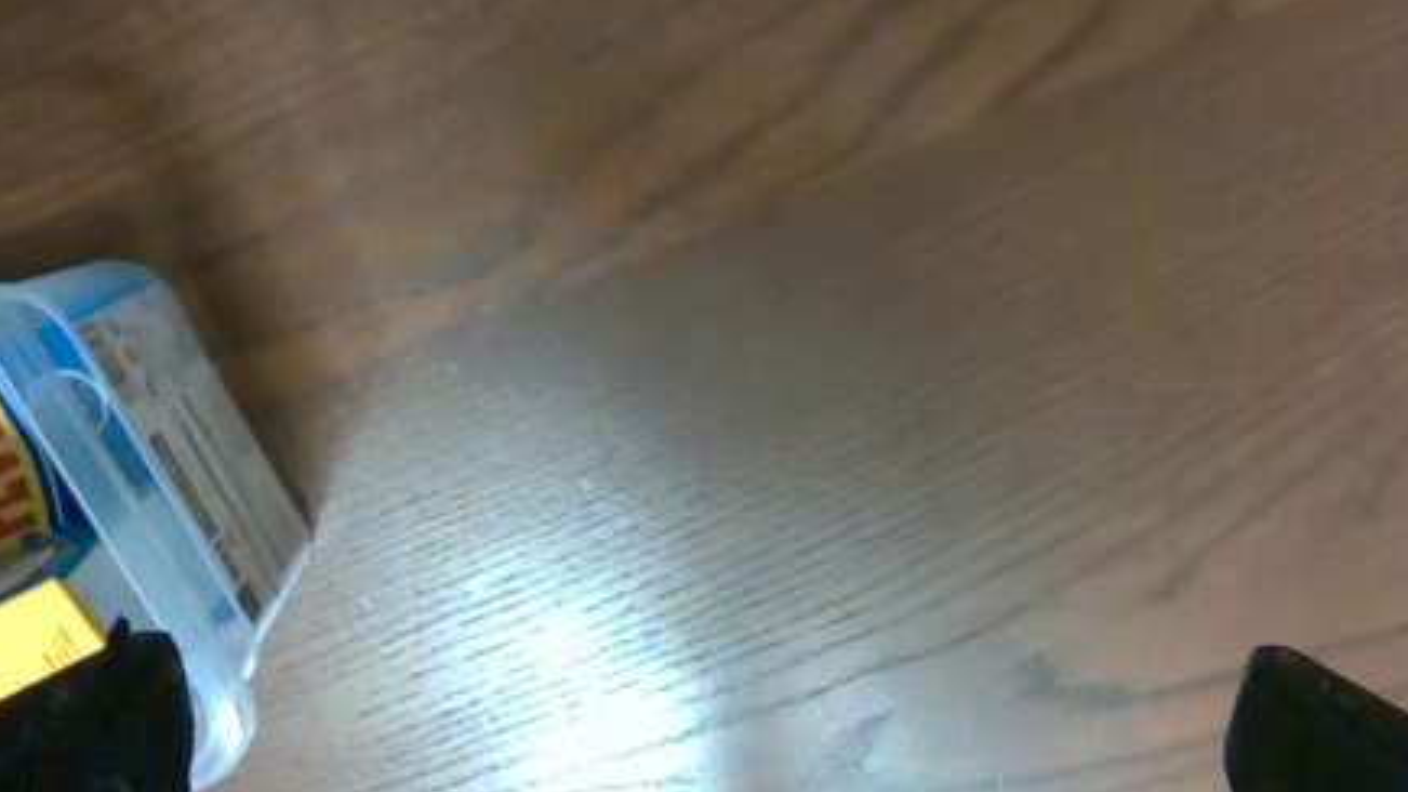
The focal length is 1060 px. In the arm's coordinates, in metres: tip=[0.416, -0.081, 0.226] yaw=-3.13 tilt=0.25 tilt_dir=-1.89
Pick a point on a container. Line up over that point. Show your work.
Container: pixel (85, 339)
Spot straight below the gripper: (649, 302)
Error right in the image ~ -0.138 m
Error up in the image ~ 0.002 m
Image right, in the arm's axes = (cos(yaw), sin(yaw)) = (cos(-3.13), sin(-3.13)) = (-1.000, -0.012)
Image up, in the arm's axes = (-sin(yaw), cos(yaw)) = (0.012, -1.000)
Move = error right * image right + error up * image up = -0.138 * (-1.000, -0.012) + 0.002 * (0.012, -1.000) = (0.138, 0.000) m
Target = tip + move = (0.416, -0.081) + (0.138, 0.000) = (0.554, -0.081) m
Distance to move = sqrt(0.138**2 + 0.000**2) = 0.138 m
Lined up before the move (within 0.02 m)? 0.138 >= 0.02, so no
